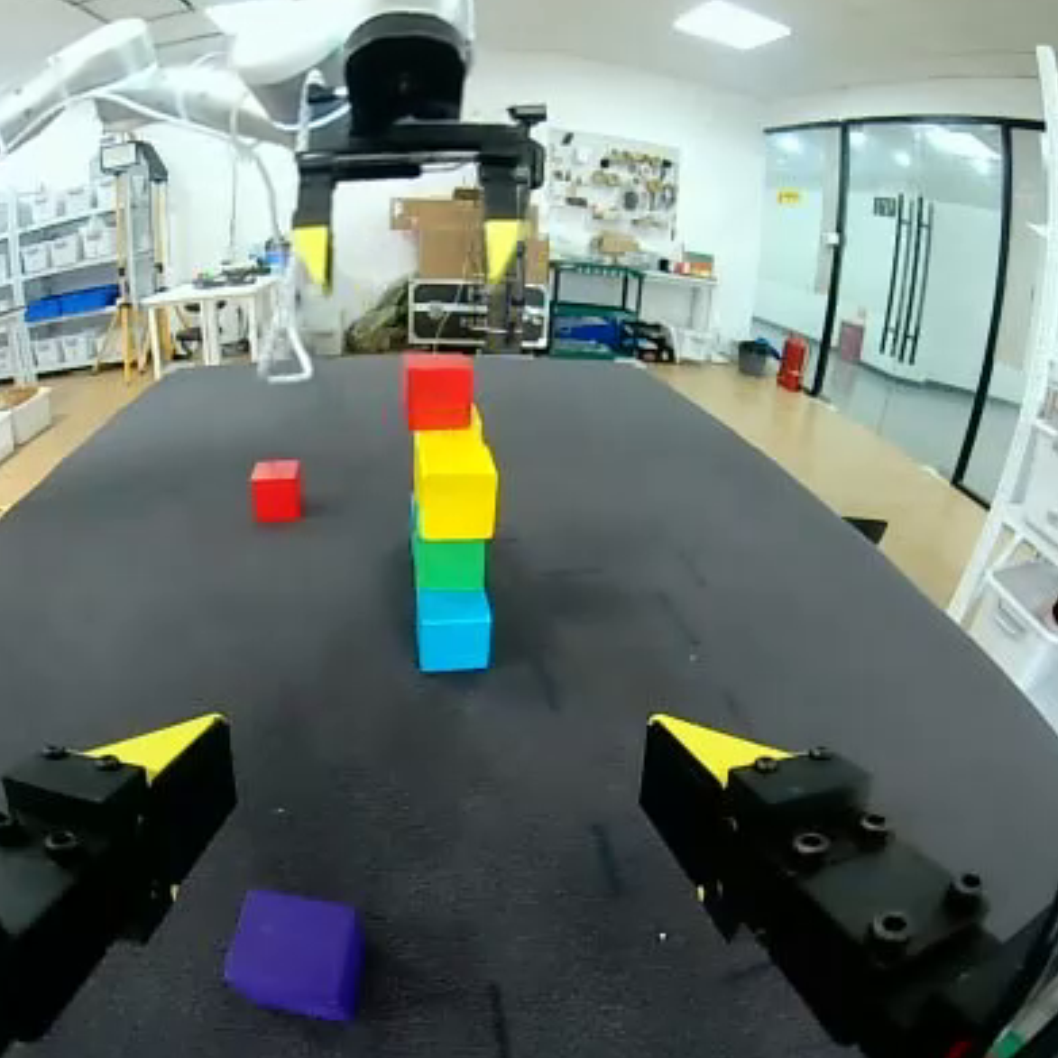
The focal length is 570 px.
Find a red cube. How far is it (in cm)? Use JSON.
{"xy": [437, 380], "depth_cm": 24.9}
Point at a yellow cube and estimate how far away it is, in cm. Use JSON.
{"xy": [455, 483], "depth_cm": 22.1}
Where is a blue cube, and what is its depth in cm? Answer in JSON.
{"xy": [455, 623], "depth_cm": 23.7}
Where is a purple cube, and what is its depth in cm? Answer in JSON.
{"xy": [293, 961], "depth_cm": 10.6}
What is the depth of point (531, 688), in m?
0.241
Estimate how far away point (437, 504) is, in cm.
22.5
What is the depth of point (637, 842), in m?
0.171
